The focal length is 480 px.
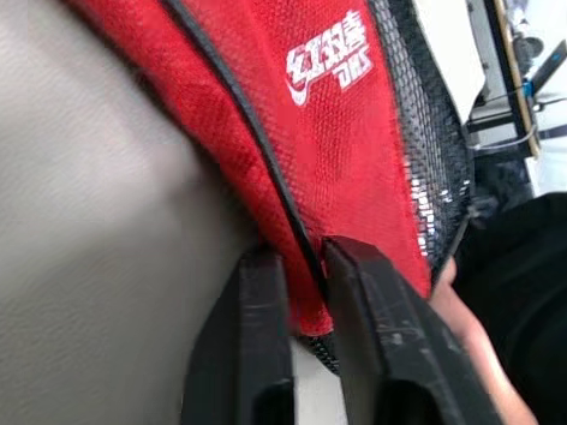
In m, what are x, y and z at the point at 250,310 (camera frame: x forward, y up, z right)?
(0.074, -0.015, -0.005)

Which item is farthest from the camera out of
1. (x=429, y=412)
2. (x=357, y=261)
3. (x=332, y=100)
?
(x=332, y=100)

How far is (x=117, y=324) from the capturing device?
79mm

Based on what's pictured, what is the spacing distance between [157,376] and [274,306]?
2.8 cm

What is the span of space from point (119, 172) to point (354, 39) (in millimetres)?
78

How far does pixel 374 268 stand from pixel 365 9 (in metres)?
0.087

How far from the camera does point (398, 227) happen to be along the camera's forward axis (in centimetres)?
14.7

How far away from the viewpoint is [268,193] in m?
0.094

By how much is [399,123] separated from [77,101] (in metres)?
0.117

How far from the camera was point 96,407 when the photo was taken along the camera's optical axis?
7.5 cm

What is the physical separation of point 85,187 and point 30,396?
33 mm

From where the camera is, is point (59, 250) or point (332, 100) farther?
point (332, 100)

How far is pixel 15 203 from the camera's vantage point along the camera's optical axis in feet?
0.221

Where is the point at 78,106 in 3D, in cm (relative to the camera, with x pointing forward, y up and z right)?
(7.6, 1.8, -3.4)

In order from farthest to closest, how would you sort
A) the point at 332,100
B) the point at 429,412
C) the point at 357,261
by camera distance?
the point at 332,100 → the point at 357,261 → the point at 429,412

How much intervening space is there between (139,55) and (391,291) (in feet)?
0.188

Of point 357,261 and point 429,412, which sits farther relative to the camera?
point 357,261

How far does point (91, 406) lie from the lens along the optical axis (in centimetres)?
7.4

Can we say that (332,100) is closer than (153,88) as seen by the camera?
No

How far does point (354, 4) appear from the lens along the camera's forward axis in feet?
0.427

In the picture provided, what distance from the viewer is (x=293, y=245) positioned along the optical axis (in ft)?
0.325

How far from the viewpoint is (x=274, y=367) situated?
64 millimetres

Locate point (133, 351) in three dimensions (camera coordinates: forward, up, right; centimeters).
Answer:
(8.1, -2.4, -2.6)
